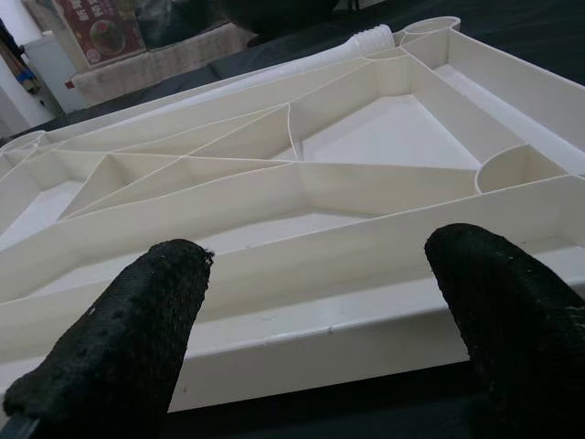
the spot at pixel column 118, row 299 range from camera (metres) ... 0.068
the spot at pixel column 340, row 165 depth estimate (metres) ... 0.187
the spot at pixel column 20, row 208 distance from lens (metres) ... 0.324
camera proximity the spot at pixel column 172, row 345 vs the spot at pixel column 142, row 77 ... spot at pixel column 172, row 345
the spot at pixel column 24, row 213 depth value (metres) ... 0.321
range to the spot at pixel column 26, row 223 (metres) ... 0.303
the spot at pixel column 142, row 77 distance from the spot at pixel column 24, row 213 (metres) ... 0.789
